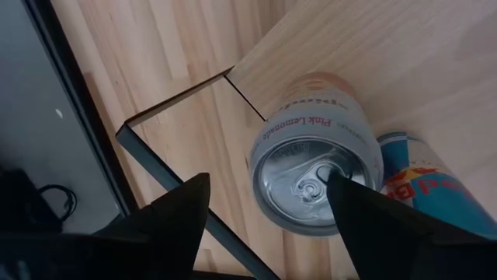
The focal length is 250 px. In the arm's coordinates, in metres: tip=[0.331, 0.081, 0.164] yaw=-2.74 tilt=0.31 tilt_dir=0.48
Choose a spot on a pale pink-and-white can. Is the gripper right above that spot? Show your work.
Pale pink-and-white can: pixel (315, 183)
Where the gripper would land: (278, 174)
Gap right in the image ≈ 0.017 m
Gap up in the image ≈ -0.003 m
Image right, in the arm's axes = (cos(yaw), sin(yaw)) = (cos(-2.74), sin(-2.74)) = (-0.920, -0.391)
Image up, in the arm's axes = (-sin(yaw), cos(yaw)) = (0.391, -0.920)
Move = gap right · image right + gap up · image up = 0.017 · (-0.920, -0.391) + (-0.003) · (0.391, -0.920) = (-0.017, -0.004) m
Target = tip + move = (0.331, 0.081) + (-0.017, -0.004) = (0.314, 0.077) m
Length of the move = √((-0.017)² + (-0.004)²) = 0.017 m
Lined up (within 0.02 m)? 0.017 < 0.02, so yes
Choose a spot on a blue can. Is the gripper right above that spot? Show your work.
Blue can: pixel (424, 190)
Where the gripper would land: (278, 174)
Gap right in the image ≈ 0.075 m
Gap up in the image ≈ -0.019 m
Image right, in the arm's axes = (cos(yaw), sin(yaw)) = (cos(-2.74), sin(-2.74)) = (-0.920, -0.391)
Image up, in the arm's axes = (-sin(yaw), cos(yaw)) = (0.391, -0.920)
Move = gap right · image right + gap up · image up = 0.075 · (-0.920, -0.391) + (-0.019) · (0.391, -0.920) = (-0.076, -0.012) m
Target = tip + move = (0.331, 0.081) + (-0.076, -0.012) = (0.255, 0.069) m
Length of the move = √((-0.076)² + (-0.012)²) = 0.077 m
Lined up (within 0.02 m)? 0.077 ≥ 0.02, so no
